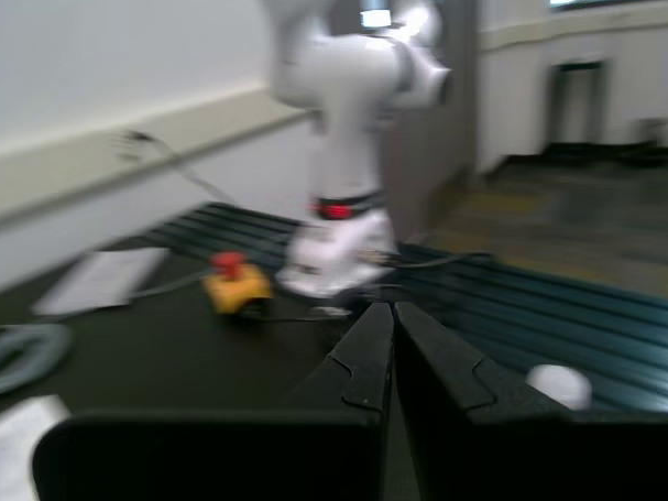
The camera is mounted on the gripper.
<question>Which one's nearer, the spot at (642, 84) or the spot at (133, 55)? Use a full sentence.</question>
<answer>From the camera's viewpoint, the closer of the spot at (642, 84) and the spot at (133, 55) is the spot at (133, 55).</answer>
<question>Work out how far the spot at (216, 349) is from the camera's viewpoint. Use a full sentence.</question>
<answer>The z-distance from the camera to the spot at (216, 349) is 25.2 in.</answer>
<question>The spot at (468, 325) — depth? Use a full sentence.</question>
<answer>The range from the camera to the spot at (468, 325) is 23.7 in.</answer>
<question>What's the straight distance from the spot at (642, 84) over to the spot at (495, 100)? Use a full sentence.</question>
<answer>Going straight from the spot at (642, 84) to the spot at (495, 100) covers 41.1 in.</answer>
